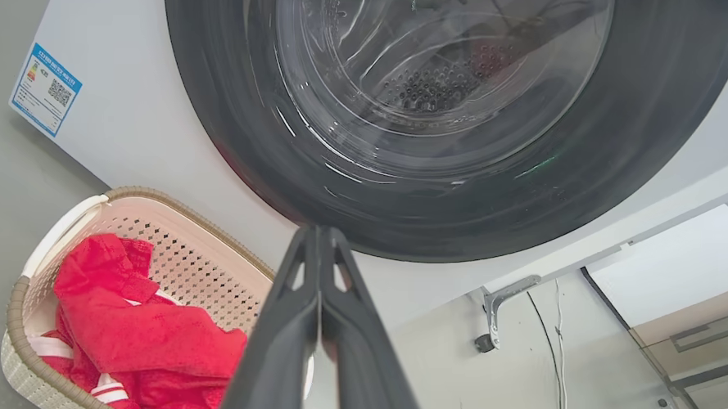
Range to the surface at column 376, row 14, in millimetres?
378
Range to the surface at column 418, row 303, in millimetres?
539
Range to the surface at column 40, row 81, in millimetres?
415
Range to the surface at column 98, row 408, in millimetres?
275
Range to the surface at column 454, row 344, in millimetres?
1078
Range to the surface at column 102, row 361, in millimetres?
340
